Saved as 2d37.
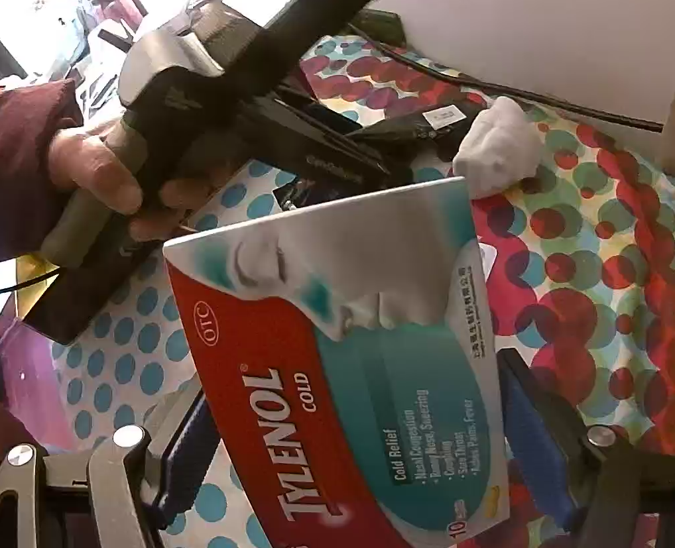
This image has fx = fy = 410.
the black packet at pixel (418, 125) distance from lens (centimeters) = 25.4
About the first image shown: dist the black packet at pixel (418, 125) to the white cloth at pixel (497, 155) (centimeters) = 6.6
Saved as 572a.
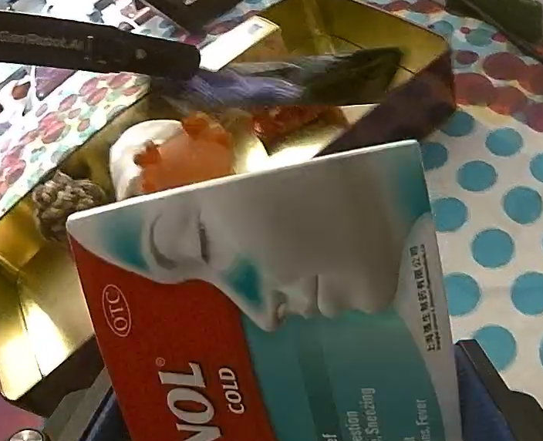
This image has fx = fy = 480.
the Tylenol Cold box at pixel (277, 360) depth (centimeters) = 8.8
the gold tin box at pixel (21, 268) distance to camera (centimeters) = 34.5
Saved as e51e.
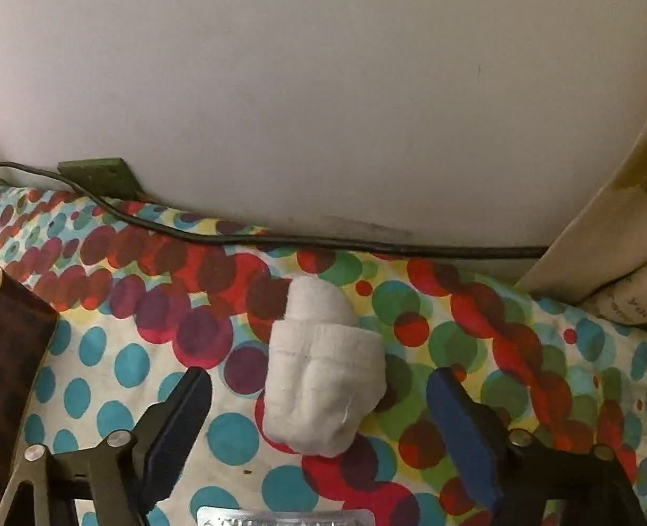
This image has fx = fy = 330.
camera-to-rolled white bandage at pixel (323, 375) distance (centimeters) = 10.3
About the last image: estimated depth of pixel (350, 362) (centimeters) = 10.6
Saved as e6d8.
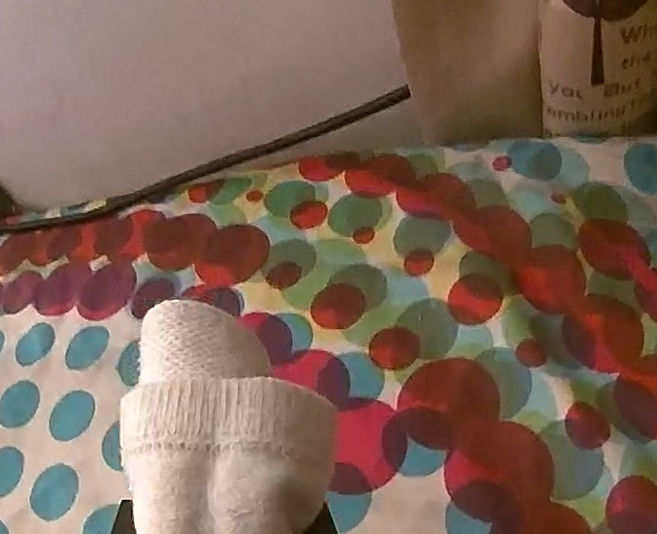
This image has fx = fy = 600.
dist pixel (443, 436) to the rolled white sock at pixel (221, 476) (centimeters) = 10.9
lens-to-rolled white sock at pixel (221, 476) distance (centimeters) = 9.1
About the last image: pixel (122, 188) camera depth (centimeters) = 33.0
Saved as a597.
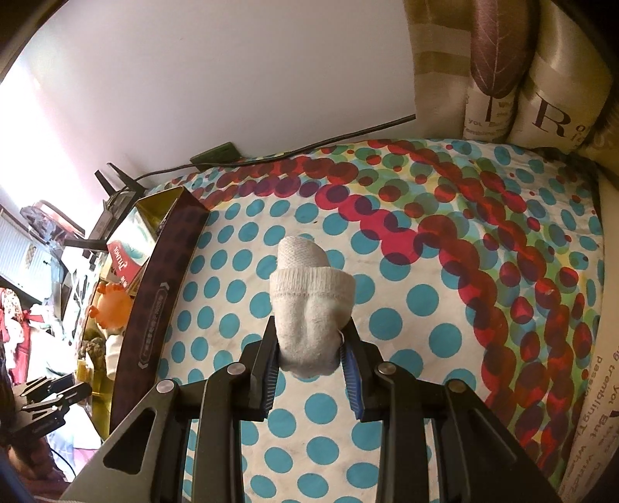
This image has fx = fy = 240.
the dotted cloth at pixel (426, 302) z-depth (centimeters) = 15.5
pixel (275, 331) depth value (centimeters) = 10.2
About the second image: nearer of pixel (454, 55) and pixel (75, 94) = pixel (454, 55)
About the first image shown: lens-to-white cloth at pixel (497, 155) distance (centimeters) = 20.9
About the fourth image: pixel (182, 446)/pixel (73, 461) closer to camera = pixel (182, 446)
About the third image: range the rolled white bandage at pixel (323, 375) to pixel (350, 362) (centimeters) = 1.0
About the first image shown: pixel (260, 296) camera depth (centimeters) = 8.7
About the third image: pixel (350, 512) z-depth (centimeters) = 10.5
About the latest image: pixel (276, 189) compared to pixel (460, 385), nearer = pixel (460, 385)
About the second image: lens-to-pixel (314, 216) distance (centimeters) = 8.9
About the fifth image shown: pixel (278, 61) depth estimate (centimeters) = 18.8
